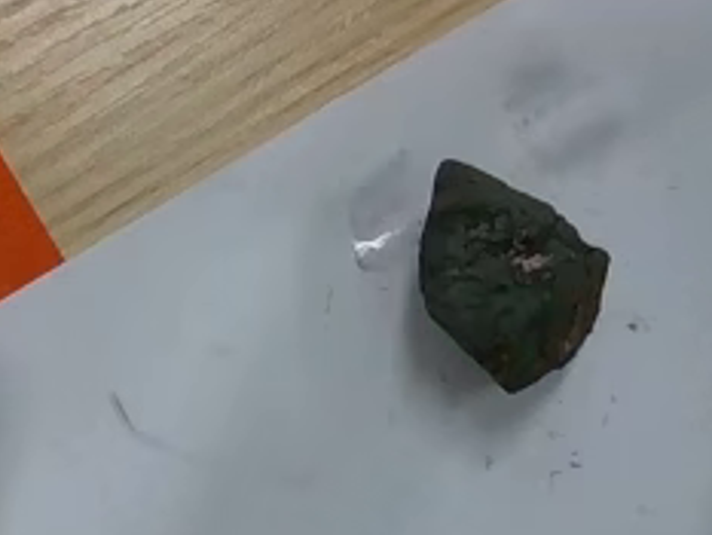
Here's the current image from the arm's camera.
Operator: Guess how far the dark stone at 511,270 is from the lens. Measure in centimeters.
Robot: 14.1 centimeters, roughly.
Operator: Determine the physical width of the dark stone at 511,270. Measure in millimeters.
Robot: My estimate is 25 millimeters.
